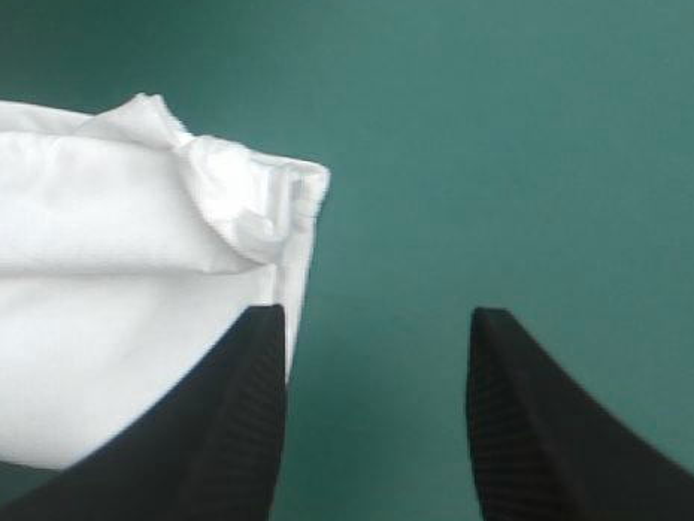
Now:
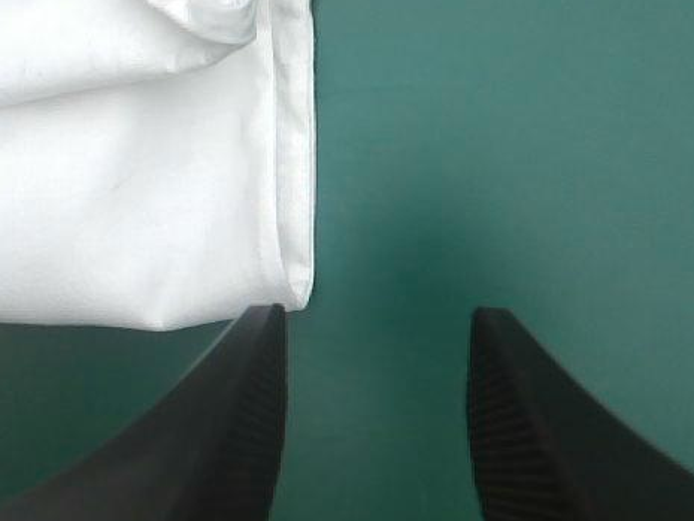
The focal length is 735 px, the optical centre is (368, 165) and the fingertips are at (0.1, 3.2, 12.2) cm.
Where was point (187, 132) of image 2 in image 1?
[194, 314]
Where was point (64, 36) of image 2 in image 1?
[123, 228]
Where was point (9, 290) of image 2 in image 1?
[13, 432]
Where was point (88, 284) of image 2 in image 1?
[83, 436]
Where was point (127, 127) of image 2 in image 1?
[147, 304]
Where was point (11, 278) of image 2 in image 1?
[18, 422]
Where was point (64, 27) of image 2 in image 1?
[124, 220]
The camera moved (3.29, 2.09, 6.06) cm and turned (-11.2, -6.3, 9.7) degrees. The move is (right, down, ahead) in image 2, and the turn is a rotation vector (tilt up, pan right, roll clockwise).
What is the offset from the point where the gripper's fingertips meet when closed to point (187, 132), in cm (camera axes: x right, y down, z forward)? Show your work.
Match in image 1: (194, 314)
Lens distortion: small
Without the rotation = (194, 314) rotated by (11.2, 6.3, -9.7) degrees = (295, 187)
Parallax in x = 295 - 187 = 108 px
Pixels from centre = 295 - 368 = -73 px
Depth = (focal length * move right - pixels from centre * move ahead) / parallax = (735 * 3.29 - (-73) * 6.06) / 108 = (2418.15 - (-442.38)) / 108 = 2860.53 / 108 = 26.5 cm
Right of the camera = (x - centre x) * depth / focal length = (187 - 368) * 26.5 / 735 = -6.5 cm
Down from the camera = (y - centre y) * depth / focal length = (132 - 165) * 26.5 / 735 = -1.2 cm
Offset = (right, down, depth) - fingertips = (-6.5, -1.2, 26.5) - (0.1, 3.2, 12.2) = (-6.6, -4.4, 14.3) cm
Would closing now pinch that exact spot? no
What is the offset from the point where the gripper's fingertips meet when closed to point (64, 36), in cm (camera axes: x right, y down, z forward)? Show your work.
Match in image 1: (123, 228)
Lens distortion: small
Without the rotation = (123, 228) rotated by (11.2, 6.3, -9.7) degrees = (212, 117)
Parallax in x = 212 - 64 = 148 px
Pixels from centre = 212 - 368 = -156 px
Depth = (focal length * move right - pixels from centre * move ahead) / parallax = (735 * 3.29 - (-156) * 6.06) / 148 = (2418.15 - (-945.36)) / 148 = 3363.51 / 148 = 22.7 cm
Right of the camera = (x - centre x) * depth / focal length = (64 - 368) * 22.7 / 735 = -9.4 cm
Down from the camera = (y - centre y) * depth / focal length = (36 - 165) * 22.7 / 735 = -4.0 cm
Offset = (right, down, depth) - fingertips = (-9.4, -4.0, 22.7) - (0.1, 3.2, 12.2) = (-9.5, -7.2, 10.5) cm
Would closing now pinch that exact spot? no
